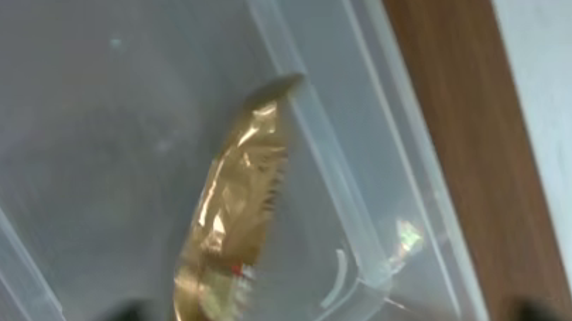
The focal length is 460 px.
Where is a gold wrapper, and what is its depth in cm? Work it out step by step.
Position in the image: (228, 229)
Endpoints: (195, 215), (264, 238)
Size in the image = sqrt((264 - 195)**2 + (238 - 215)**2) = 73 px
Physical size ~ 4.4 cm
Distance = focal length * physical size / size in the image = 460 * 4.4 / 73 = 27.7 cm
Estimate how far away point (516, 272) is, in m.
0.399
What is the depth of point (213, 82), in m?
0.271
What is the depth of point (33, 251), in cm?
22.8
